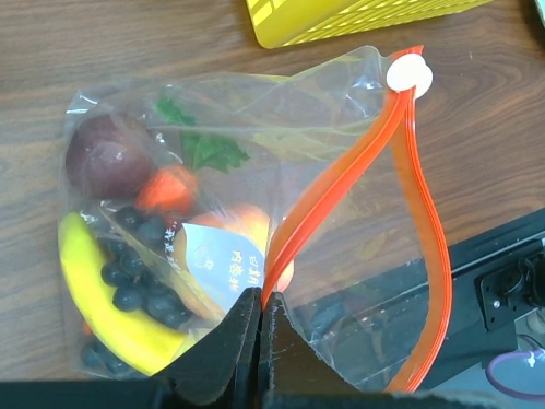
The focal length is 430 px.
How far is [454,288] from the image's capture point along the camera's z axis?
1.565 feet

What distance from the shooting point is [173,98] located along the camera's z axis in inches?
14.31

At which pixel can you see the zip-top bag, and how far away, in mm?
(226,104), 395 mm

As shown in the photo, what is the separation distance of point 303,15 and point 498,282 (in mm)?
390

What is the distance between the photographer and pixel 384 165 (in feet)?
1.446

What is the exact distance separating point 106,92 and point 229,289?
0.180 metres

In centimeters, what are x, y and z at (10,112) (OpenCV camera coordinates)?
(-18.6, -6.5, 31.1)

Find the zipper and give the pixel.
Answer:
(314, 191)

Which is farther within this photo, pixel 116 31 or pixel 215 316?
pixel 116 31

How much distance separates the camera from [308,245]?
40.8 cm

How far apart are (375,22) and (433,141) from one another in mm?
159

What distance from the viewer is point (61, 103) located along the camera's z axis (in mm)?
323

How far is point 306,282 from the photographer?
408 millimetres

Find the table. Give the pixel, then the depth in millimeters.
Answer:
[40, 27], 318 millimeters

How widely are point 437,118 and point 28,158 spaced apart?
0.395 meters

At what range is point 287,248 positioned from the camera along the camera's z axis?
140 mm

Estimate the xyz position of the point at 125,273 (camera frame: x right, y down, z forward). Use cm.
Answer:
(-10.3, 4.9, 29.8)

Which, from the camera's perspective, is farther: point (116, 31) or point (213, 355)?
point (116, 31)

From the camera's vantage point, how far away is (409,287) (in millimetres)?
456

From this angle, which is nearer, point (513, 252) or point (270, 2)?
point (270, 2)
